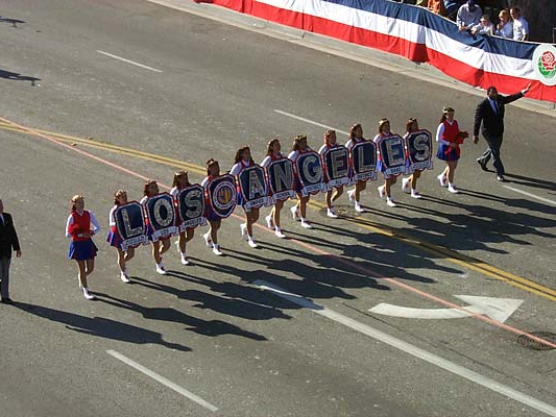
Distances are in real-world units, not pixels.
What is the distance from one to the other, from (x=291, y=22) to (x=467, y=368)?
19.1 meters

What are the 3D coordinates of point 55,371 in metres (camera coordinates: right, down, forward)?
(-2.99, 2.20, 14.55)

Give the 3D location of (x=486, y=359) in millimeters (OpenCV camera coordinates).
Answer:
(2916, 2107, 15168)

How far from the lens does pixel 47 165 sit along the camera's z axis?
22.0 meters

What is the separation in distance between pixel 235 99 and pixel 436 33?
608 centimetres

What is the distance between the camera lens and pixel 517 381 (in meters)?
14.6

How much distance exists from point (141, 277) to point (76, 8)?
61.2ft

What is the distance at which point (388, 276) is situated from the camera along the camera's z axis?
17642 millimetres

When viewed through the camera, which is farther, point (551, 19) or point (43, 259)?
point (551, 19)

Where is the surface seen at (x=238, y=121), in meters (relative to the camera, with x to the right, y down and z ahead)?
(-0.91, -1.99, 24.81)

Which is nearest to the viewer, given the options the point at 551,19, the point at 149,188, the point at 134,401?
the point at 134,401

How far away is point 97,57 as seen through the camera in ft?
96.0

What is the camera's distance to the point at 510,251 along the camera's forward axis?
18.7 m

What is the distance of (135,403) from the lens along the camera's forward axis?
1374cm

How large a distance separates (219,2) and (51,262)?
1773cm

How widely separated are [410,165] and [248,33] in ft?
42.0

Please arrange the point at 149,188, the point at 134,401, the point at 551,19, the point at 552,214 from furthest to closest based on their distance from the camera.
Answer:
the point at 551,19
the point at 552,214
the point at 149,188
the point at 134,401

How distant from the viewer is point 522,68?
1060 inches

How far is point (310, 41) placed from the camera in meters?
31.6

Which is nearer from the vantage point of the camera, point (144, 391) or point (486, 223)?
point (144, 391)

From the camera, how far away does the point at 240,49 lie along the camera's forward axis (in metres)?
30.6

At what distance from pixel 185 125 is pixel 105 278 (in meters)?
7.68

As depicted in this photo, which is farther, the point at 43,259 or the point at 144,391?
the point at 43,259
